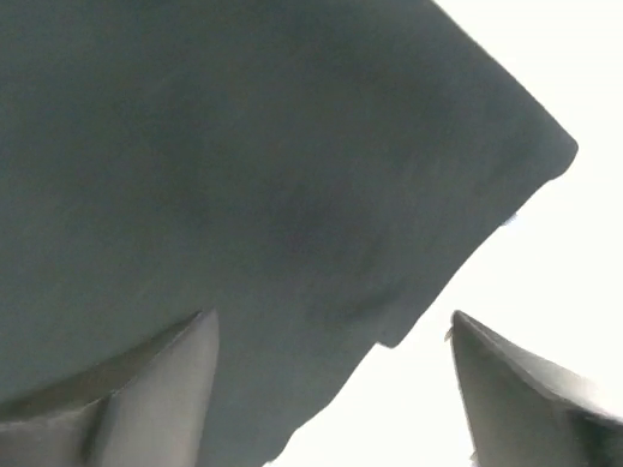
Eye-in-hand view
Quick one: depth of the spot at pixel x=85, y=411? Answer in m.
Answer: 0.072 m.
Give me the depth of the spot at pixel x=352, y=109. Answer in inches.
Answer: Approximately 7.0 in.
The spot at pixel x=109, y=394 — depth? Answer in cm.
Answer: Somewhere near 8.1 cm.
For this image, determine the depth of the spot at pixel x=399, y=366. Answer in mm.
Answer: Roughly 261 mm from the viewpoint.
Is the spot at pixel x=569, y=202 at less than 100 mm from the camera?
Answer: nope
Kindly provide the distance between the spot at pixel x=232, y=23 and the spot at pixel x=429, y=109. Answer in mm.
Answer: My estimate is 78 mm.
